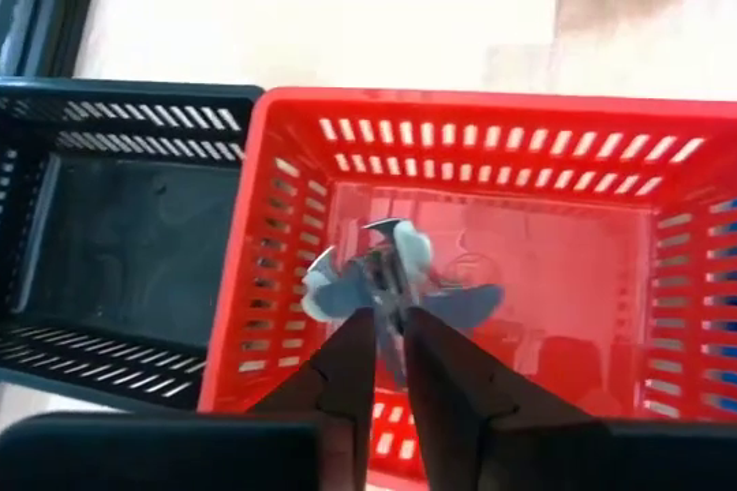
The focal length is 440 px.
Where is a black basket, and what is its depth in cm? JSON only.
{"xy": [74, 172], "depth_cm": 22.4}
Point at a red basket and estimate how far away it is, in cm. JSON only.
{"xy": [590, 202], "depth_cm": 16.9}
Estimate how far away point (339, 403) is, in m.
0.061
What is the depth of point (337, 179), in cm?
19.0
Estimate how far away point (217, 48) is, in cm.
21.9
